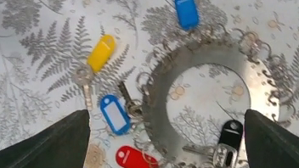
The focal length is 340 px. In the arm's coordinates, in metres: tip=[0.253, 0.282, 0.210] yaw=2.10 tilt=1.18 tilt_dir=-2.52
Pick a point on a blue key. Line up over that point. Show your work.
Blue key: pixel (186, 9)
Going straight down, the gripper lands at: (212, 149)
Offset right in the image ≈ -0.023 m
Offset up in the image ≈ 0.151 m
Image right, in the arm's axes = (cos(yaw), sin(yaw)) = (cos(2.10), sin(2.10)) = (-0.505, 0.863)
Image up, in the arm's axes = (-sin(yaw), cos(yaw)) = (-0.863, -0.505)
Move = offset right × image right + offset up × image up = -0.023 × (-0.505, 0.863) + 0.151 × (-0.863, -0.505) = (-0.119, -0.096) m
Target = tip + move = (0.253, 0.282) + (-0.119, -0.096) = (0.134, 0.186) m
Length of the move = √((-0.119)² + (-0.096)²) = 0.153 m
Lined up before the move (within 0.02 m)? 0.153 ≥ 0.02, so no
